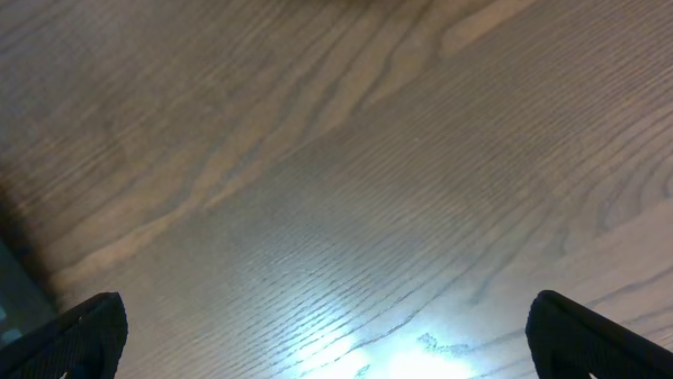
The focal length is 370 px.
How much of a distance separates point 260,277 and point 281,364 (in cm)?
7.9

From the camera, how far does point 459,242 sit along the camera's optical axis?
28.9 cm

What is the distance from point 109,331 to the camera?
0.276ft

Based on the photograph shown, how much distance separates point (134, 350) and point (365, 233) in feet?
0.741

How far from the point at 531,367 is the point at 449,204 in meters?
0.153

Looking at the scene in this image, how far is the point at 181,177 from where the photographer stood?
29.4cm

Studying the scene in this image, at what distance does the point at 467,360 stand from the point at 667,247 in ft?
0.581

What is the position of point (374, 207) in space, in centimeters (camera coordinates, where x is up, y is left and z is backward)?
(-1.4, -3.0, -28.9)

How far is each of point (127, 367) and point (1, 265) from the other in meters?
0.131

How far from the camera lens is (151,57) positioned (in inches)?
11.21

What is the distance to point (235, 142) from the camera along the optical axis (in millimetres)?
289

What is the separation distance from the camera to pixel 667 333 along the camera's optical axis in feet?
0.956

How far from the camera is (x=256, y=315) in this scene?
0.304 metres

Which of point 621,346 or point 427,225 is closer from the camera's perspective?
point 621,346

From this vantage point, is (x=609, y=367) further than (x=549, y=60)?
No

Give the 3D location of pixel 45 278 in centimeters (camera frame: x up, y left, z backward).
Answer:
(-7.7, 25.2, -30.9)

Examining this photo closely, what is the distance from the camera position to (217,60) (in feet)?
0.927

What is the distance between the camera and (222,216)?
296 millimetres

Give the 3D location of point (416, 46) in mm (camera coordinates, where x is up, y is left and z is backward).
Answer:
(107, -60, -275)

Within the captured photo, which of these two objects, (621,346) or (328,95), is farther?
(328,95)
